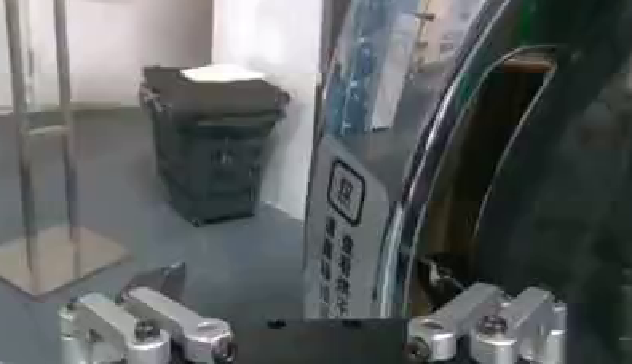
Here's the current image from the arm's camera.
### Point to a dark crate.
211,131

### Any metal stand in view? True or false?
true

